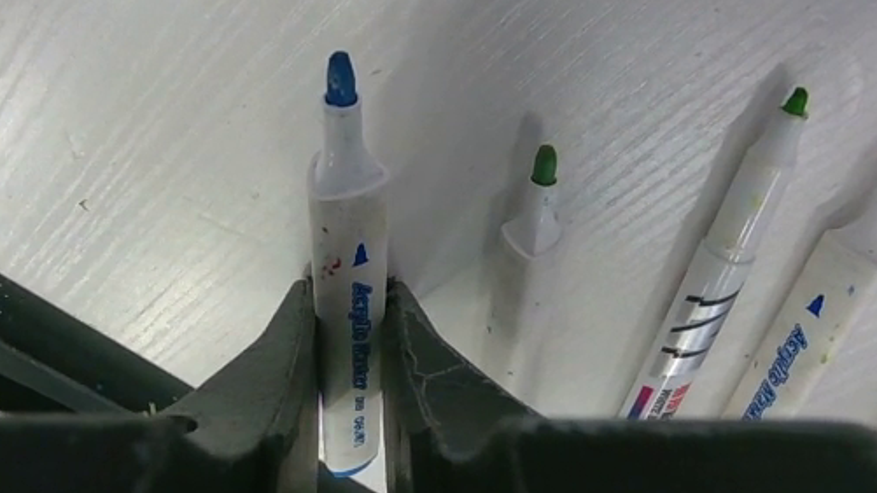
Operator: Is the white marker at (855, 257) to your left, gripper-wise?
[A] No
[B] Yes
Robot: A
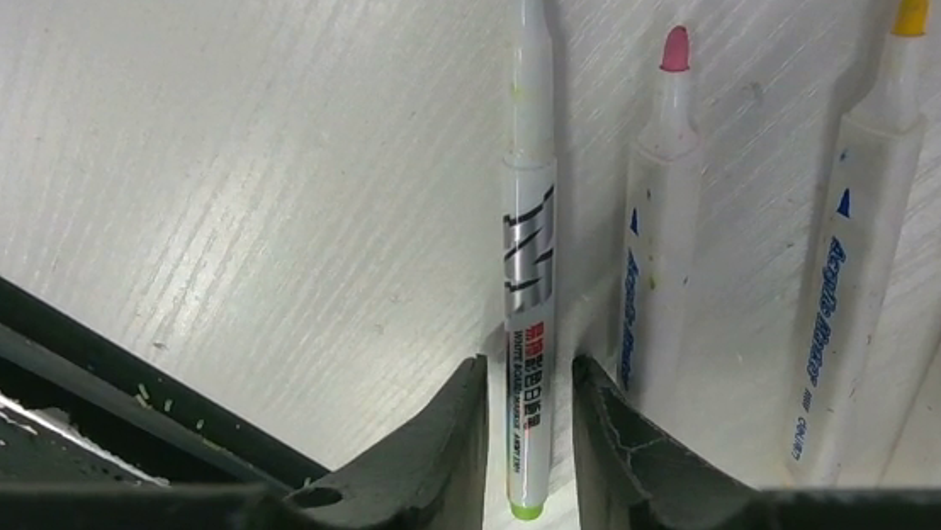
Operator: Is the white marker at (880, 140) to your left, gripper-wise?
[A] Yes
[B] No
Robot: B
